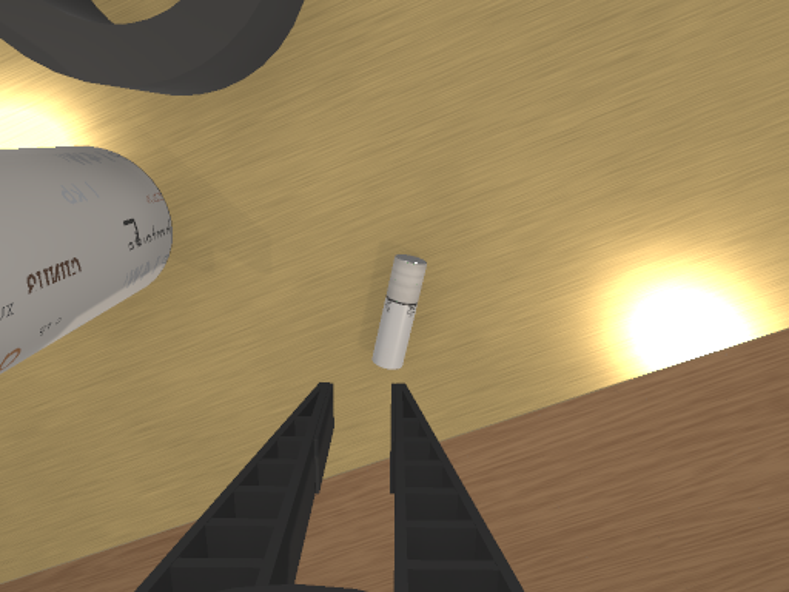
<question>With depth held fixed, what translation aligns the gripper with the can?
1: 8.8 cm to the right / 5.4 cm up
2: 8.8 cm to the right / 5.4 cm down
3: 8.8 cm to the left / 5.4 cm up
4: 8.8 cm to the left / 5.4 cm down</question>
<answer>3: 8.8 cm to the left / 5.4 cm up</answer>
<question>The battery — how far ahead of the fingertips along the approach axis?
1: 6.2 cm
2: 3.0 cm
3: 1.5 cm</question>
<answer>1: 6.2 cm</answer>
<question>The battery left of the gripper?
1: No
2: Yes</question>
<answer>1: No</answer>
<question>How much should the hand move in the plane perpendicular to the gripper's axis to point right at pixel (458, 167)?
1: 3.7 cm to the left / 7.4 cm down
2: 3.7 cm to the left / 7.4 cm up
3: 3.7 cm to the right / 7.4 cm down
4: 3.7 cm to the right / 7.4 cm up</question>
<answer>4: 3.7 cm to the right / 7.4 cm up</answer>
